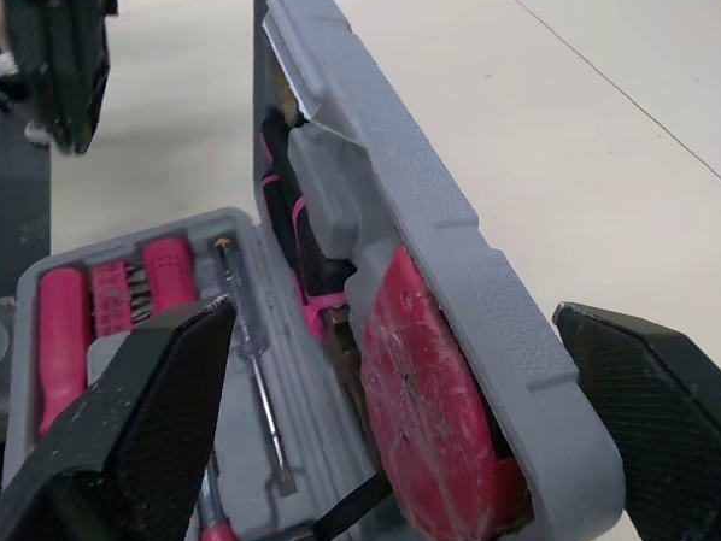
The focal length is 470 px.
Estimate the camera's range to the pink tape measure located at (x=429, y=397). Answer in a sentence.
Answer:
In this image, the depth of the pink tape measure located at (x=429, y=397) is roughly 0.084m.
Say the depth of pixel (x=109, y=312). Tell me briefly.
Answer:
Measured from the camera, pixel (x=109, y=312) is 0.238m away.
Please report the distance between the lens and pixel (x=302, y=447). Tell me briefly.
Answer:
The picture puts pixel (x=302, y=447) at a depth of 0.189m.
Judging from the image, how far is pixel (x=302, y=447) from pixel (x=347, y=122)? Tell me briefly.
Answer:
The distance separating pixel (x=302, y=447) and pixel (x=347, y=122) is roughly 0.137m.
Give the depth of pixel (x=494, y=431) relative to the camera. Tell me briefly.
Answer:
The distance from the camera to pixel (x=494, y=431) is 0.071m.
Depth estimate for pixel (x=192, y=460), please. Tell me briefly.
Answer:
By my estimate, pixel (x=192, y=460) is 0.074m from the camera.
